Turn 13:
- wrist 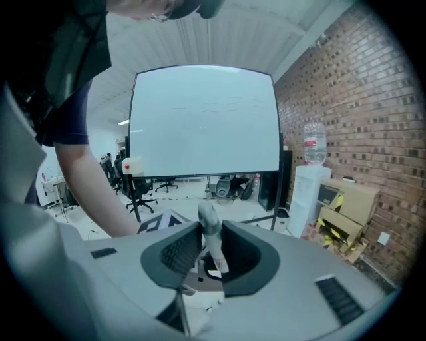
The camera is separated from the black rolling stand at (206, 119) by 0.67m.
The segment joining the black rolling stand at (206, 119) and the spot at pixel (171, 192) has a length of 2.51m.
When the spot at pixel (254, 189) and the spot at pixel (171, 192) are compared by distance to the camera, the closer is the spot at pixel (254, 189).
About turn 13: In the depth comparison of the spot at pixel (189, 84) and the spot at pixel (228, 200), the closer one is the spot at pixel (189, 84).
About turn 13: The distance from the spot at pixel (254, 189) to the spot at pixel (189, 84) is 2.13m.
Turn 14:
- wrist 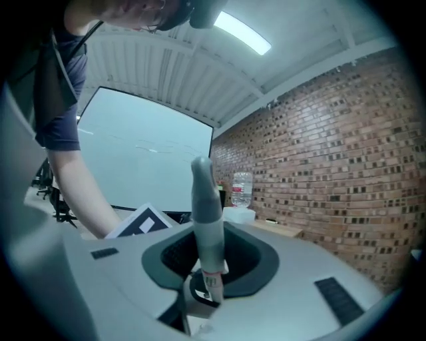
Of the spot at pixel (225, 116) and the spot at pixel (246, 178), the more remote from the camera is the spot at pixel (225, 116).
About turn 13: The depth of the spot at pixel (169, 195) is 2.49m.
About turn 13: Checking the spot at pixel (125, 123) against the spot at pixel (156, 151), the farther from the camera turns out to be the spot at pixel (125, 123).
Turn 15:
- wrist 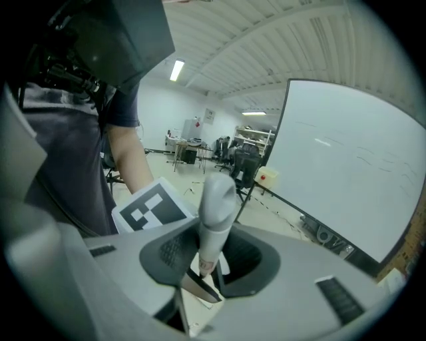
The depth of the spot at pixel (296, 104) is 0.50m.
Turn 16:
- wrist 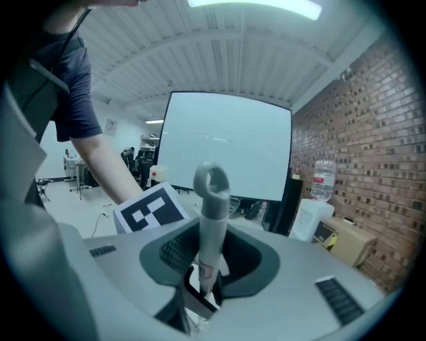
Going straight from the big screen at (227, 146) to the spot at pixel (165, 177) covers 0.61m.
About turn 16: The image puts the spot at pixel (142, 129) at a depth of 4.20m.
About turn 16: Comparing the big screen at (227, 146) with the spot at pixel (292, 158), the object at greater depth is the spot at pixel (292, 158).
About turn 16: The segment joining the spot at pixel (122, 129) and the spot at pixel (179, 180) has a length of 4.45m.
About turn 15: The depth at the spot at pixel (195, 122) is 3.53m.
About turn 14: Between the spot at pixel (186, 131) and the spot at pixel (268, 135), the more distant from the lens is the spot at pixel (268, 135).
